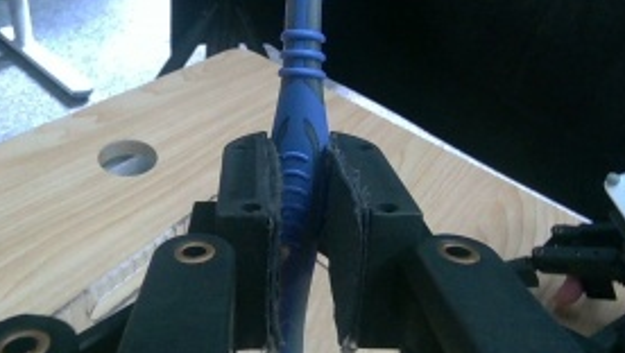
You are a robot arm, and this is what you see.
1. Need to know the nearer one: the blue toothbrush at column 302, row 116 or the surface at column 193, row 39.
The blue toothbrush at column 302, row 116.
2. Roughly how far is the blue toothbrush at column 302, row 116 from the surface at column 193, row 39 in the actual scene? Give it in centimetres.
About 138 centimetres.
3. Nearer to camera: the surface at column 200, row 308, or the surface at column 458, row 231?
The surface at column 200, row 308.
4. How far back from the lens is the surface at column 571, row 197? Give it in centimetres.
About 124 centimetres.
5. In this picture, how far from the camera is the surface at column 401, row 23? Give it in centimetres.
About 131 centimetres.
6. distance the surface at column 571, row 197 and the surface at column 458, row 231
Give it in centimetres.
About 94 centimetres.
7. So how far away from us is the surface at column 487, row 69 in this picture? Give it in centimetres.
About 124 centimetres.
